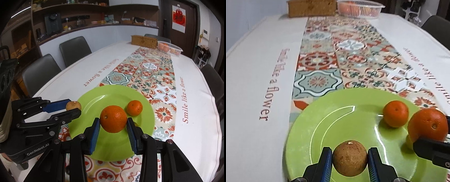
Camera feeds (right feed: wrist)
(1) How far into the scene is the small brown round fruit at (349, 161), counting from the camera? Measure in m. No need to be exact.
Solution: 0.10 meters
(2) Give an estimate of the distance between the small brown round fruit at (349, 161) and the woven brown box at (312, 7). Measure in m. No need to be exact.
Solution: 0.84 meters
(3) The large orange at (428, 127) is how far from the camera? Measure in m. No need to be exact.
Solution: 0.11 meters
(4) At what distance from the camera does the woven brown box at (312, 7) appear? Measure in m. No need to be exact.
Solution: 0.76 meters
(5) Checking: how far is the large orange at (428, 127) from the green plate at (352, 122)? Measure in m. No need to be exact.
Solution: 0.13 meters
(6) In this picture, how far from the camera is the white basket at (360, 8)? Measure in m. No need to be exact.
Solution: 0.75 meters
(7) Which is nearer to the camera, would you say: the green plate at (352, 122) or the white tablecloth at (234, 95)?
Solution: the green plate
(8) does the small tangerine at (395, 114) exceed 0.4 meters in distance from the camera
Solution: no
